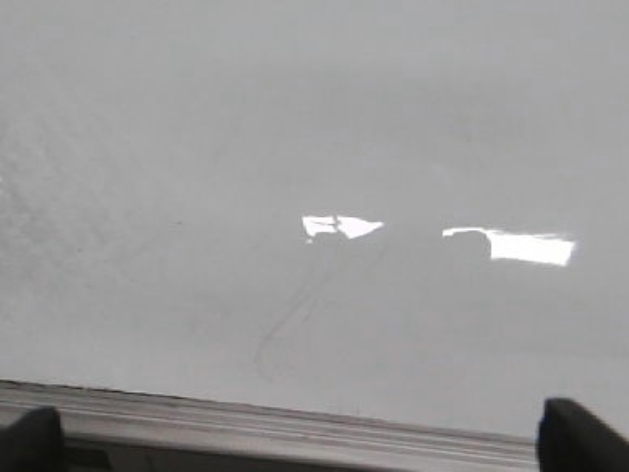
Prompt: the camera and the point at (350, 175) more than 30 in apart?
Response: no

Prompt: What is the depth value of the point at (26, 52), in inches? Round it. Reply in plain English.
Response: About 12 in.

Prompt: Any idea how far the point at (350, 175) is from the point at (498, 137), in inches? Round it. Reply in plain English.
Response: Best guess: 2 in.

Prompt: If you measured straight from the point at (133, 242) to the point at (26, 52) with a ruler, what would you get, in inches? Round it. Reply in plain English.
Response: About 3 in, straight-line.

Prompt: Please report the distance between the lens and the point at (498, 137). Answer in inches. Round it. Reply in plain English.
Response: 11 in or so.

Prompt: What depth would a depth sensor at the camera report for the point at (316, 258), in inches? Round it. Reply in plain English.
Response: 12 in from the camera.

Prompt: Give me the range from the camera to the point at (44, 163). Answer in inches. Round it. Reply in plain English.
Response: That's 12 in.

